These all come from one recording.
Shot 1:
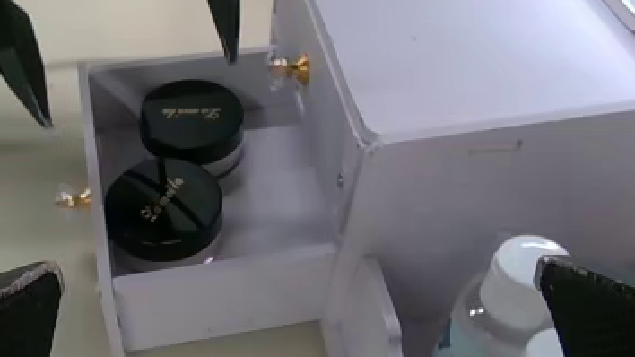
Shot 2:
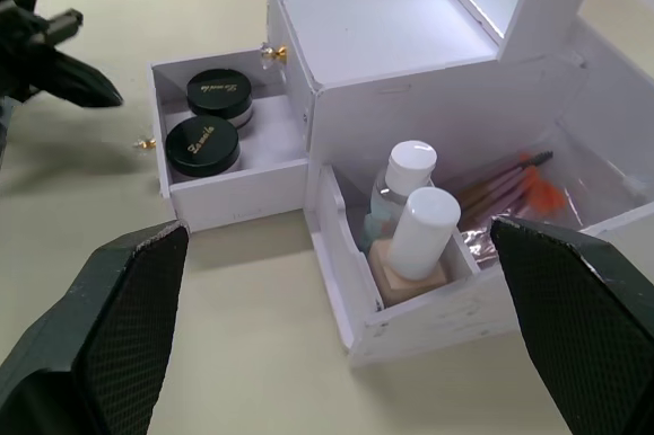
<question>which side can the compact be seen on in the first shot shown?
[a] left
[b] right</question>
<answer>[a]</answer>
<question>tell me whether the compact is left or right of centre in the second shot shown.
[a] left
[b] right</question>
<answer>[a]</answer>
